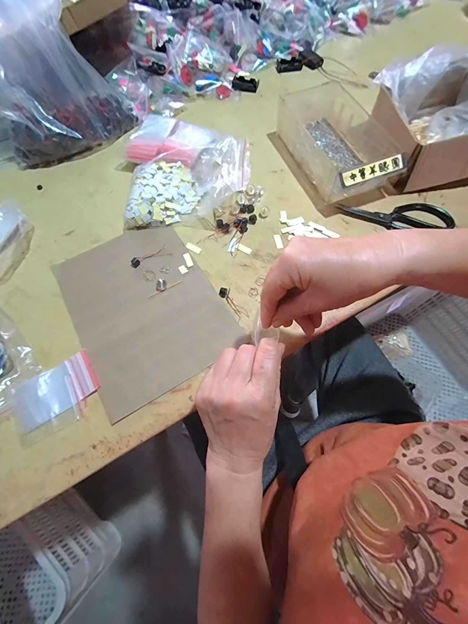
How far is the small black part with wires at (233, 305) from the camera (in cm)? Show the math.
Opposite edges: (223, 286), (245, 317)
True size ≈ 5.6 cm
Size in the image = √((245 − 223)² + (317 − 286)²) = 38 px
Focal length ≈ 270 px
Distance = focal length × true size ÷ size in the image = 270 × 5.6 ÷ 38 = 39.8 cm
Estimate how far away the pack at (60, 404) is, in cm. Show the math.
Opposite edges: (15, 421), (96, 376)
True size ≈ 12.1 cm
Size in the image = √((96 − 15)² + (421 − 376)²) = 93 px
Distance = focal length × true size ÷ size in the image = 270 × 12.1 ÷ 93 = 35.1 cm
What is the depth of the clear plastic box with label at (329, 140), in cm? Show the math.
Opposite edges: (296, 91), (374, 200)
True size ≈ 24.8 cm
Size in the image = √((374 − 296)² + (200 − 91)²) = 134 px
Distance = focal length × true size ÷ size in the image = 270 × 24.8 ÷ 134 = 50.0 cm
